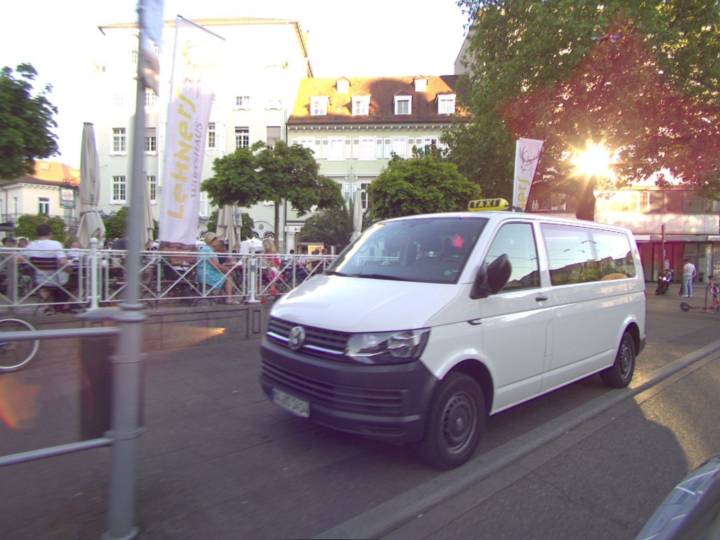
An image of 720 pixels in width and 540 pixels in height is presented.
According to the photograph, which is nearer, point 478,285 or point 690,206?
point 478,285

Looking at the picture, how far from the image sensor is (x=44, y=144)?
6128 mm

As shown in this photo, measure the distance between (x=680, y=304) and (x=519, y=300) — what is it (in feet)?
52.2

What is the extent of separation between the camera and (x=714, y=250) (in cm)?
3393

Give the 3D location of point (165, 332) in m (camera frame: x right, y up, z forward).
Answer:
(-2.92, -0.90, 6.51)

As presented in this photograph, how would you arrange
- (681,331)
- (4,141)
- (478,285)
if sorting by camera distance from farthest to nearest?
(681,331) > (4,141) > (478,285)

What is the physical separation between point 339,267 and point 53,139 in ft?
17.1

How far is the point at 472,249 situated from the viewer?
356 cm

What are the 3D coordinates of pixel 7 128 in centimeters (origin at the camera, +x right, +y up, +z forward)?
(-470, 182, 564)

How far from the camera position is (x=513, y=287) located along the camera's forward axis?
375 centimetres

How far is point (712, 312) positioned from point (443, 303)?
1494cm

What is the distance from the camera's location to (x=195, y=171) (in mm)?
7068

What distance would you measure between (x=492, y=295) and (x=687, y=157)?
1600cm

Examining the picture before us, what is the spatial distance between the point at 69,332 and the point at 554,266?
6.01 metres

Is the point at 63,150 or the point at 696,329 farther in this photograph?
the point at 696,329

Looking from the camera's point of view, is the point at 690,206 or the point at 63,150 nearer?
the point at 63,150

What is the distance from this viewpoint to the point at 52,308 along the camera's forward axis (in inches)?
241

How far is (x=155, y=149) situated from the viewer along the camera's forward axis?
2.31 meters

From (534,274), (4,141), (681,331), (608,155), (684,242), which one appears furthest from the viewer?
(684,242)

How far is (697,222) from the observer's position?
33.1 m

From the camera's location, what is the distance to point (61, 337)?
5.57 m

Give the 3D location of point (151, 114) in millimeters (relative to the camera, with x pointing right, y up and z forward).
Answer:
(-1123, 805, 2334)

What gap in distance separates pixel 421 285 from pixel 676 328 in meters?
9.85
